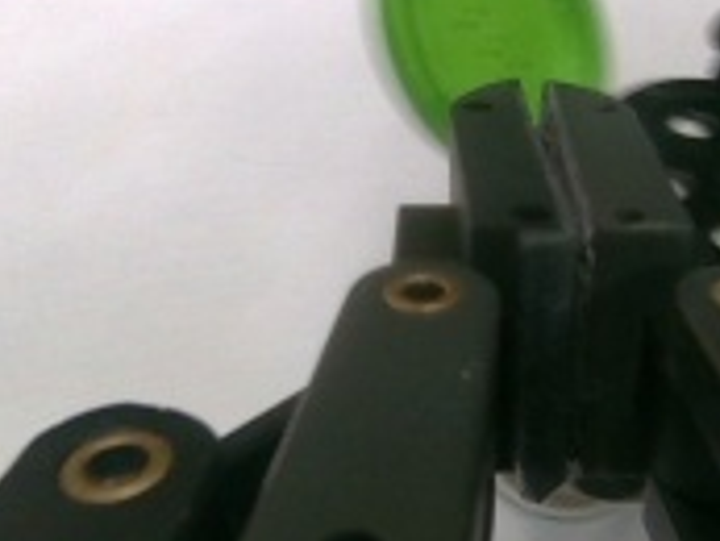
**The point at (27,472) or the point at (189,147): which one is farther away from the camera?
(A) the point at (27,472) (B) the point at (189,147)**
B

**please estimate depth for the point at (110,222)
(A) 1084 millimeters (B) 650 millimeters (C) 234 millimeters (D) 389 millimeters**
C

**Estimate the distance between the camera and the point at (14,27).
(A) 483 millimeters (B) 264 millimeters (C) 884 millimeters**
B

